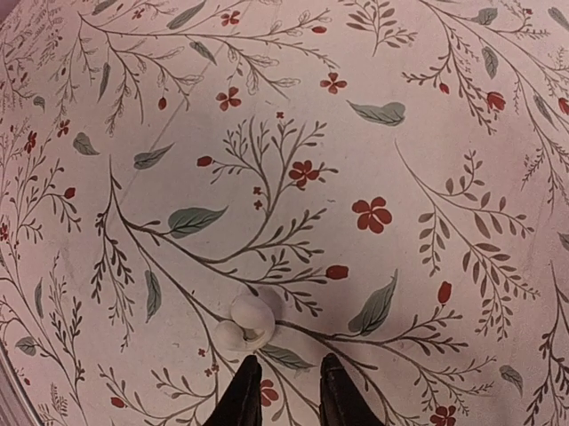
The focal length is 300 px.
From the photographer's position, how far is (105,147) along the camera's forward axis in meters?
0.16

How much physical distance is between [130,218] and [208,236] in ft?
0.16

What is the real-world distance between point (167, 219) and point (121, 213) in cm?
3.2

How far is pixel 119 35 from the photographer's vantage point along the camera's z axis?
7.05 inches

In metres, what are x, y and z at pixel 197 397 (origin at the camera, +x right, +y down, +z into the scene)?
(-0.044, 0.093, 0.127)

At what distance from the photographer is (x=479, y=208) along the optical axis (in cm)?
11.9

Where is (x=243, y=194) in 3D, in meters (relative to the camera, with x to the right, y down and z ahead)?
(-0.020, -0.008, 0.140)

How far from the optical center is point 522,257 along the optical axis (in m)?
0.11

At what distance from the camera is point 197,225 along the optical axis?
0.14 metres

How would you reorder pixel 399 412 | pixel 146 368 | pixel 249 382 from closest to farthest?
pixel 249 382 → pixel 399 412 → pixel 146 368

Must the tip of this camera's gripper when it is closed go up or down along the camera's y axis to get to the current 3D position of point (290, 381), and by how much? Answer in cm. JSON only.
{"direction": "down", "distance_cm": 2.4}

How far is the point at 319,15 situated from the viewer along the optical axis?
150 millimetres

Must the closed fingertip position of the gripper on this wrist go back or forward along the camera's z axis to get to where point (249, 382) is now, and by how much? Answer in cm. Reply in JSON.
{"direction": "back", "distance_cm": 2.0}

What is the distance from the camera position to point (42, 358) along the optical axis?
14.7cm

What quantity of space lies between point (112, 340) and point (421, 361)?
0.521 feet

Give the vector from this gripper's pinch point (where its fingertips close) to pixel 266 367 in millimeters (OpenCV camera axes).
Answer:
(-10, 19, 31)

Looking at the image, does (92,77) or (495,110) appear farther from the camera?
(92,77)

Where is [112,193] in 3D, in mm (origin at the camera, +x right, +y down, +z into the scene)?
(-99, -10, 154)

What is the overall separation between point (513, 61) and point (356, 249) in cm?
14.4

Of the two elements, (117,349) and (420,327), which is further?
(117,349)

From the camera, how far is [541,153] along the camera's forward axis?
116 millimetres

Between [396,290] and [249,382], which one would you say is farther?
[396,290]

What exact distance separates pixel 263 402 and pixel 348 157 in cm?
12.0

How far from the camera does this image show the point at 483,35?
0.431ft

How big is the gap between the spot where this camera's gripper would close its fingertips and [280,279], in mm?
44

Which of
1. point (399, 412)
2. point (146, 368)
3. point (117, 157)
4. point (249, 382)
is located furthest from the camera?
point (117, 157)
